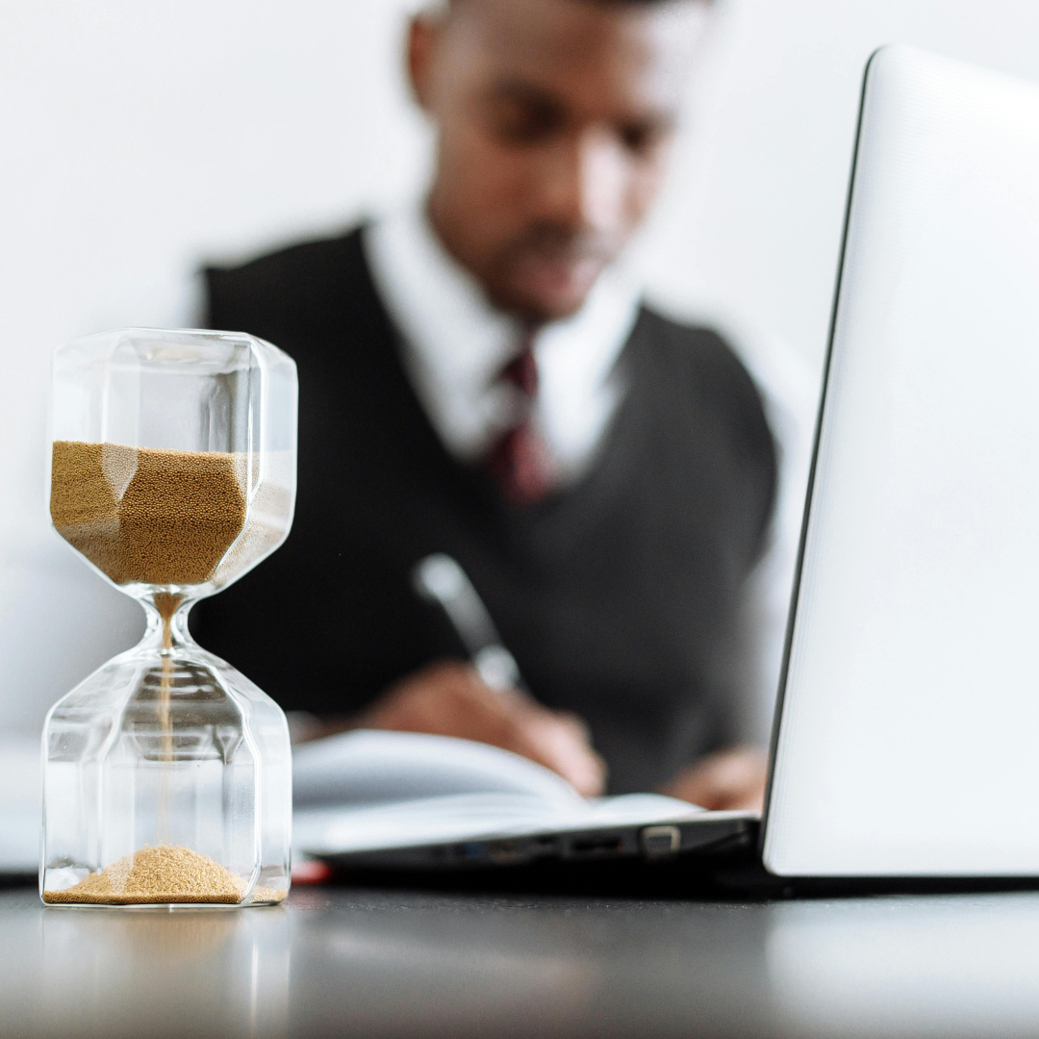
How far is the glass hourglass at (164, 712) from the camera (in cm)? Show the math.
Edges: (178, 330), (164, 905)
Physical span ≈ 15.1 cm
Span in the image = √((178 − 164)² + (905 − 330)²) = 575 px
Focal length ≈ 3060 px
Depth = focal length × physical span / span in the image = 3060 × 15.1 / 575 = 80.4 cm
